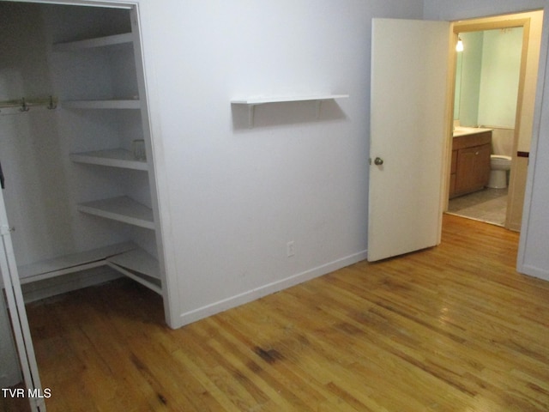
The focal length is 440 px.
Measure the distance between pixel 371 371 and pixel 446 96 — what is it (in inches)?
102

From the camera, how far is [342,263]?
3.82m

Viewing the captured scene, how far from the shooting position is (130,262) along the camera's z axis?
336cm

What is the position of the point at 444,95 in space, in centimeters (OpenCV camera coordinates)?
(151, -97, 387)

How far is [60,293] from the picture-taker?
3516 mm

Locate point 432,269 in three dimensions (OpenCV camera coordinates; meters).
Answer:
(1.34, 0.54, 3.72)

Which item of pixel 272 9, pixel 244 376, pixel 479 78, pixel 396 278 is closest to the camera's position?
pixel 244 376

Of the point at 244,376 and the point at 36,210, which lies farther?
the point at 36,210

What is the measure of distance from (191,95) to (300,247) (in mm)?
1470

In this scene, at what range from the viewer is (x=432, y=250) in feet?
13.6

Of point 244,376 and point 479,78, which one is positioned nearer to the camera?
point 244,376

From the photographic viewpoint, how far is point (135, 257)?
3461 millimetres

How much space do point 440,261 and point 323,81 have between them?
1893 mm

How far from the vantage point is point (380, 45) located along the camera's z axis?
3.42 m

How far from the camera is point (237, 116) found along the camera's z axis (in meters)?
2.94

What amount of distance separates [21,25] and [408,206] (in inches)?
132

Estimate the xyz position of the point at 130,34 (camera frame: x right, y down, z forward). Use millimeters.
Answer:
(-839, -999, 2559)

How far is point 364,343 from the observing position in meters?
2.69

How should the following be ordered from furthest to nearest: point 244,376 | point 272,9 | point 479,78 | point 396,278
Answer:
point 479,78, point 396,278, point 272,9, point 244,376

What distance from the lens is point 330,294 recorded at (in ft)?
11.0

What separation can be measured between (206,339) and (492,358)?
171 centimetres

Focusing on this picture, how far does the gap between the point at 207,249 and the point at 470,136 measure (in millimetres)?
4234
